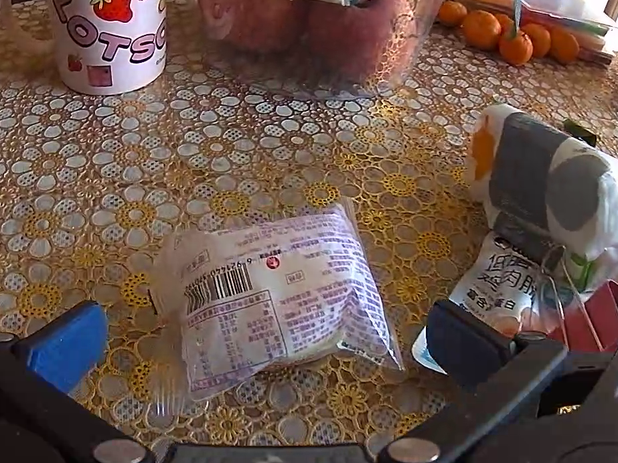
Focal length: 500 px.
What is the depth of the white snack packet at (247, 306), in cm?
18.9
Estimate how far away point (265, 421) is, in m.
0.180
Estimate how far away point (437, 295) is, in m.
0.230
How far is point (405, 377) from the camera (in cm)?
19.7
